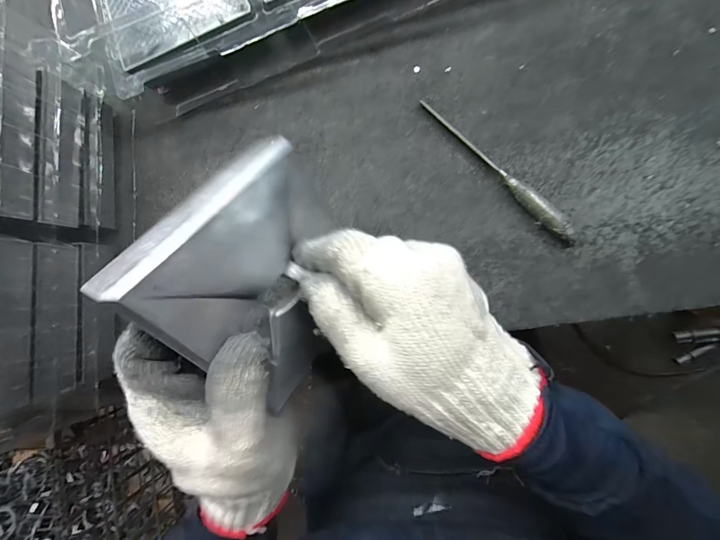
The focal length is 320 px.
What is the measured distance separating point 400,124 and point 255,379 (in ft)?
0.820

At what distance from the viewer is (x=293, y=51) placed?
0.310m

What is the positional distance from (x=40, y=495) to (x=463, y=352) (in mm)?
1432

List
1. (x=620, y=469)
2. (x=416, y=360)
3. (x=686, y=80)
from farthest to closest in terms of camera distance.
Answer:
(x=686, y=80), (x=620, y=469), (x=416, y=360)

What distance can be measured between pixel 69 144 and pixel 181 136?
95 mm

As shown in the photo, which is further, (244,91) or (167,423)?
(244,91)

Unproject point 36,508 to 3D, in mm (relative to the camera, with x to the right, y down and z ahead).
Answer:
(-955, 704, 931)

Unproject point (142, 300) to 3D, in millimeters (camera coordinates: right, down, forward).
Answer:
(-100, 14, 145)

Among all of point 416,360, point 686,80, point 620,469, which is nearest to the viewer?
point 416,360

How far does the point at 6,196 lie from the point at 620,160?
49.4 cm

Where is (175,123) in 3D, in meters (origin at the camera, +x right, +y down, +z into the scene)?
(-0.193, -0.153, 0.330)

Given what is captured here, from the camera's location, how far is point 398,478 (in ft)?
0.919

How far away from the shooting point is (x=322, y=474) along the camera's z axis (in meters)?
0.326

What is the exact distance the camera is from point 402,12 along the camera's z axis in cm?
29.5

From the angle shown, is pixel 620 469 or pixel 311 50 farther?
pixel 311 50

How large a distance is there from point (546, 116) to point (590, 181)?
68mm

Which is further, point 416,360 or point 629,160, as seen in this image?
point 629,160

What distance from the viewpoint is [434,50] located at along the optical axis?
0.291m

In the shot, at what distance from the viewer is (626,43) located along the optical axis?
266mm

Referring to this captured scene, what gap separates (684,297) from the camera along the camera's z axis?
25.6cm

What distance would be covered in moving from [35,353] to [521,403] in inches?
14.31

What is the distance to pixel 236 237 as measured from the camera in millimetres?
173

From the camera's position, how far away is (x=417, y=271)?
15.1 centimetres
